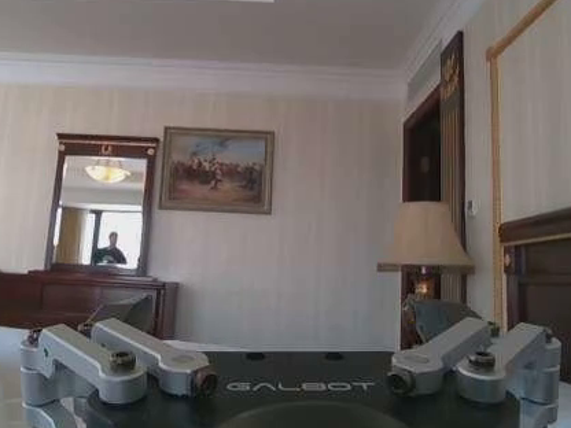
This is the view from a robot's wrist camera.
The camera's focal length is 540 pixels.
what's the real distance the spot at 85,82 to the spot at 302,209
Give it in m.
1.89
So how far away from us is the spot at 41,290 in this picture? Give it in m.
3.28
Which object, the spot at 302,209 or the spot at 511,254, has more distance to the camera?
spot at 302,209
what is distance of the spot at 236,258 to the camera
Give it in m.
3.84
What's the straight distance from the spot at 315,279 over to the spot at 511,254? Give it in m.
1.94
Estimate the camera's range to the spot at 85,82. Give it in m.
3.95
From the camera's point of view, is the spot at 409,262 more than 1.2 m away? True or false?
true
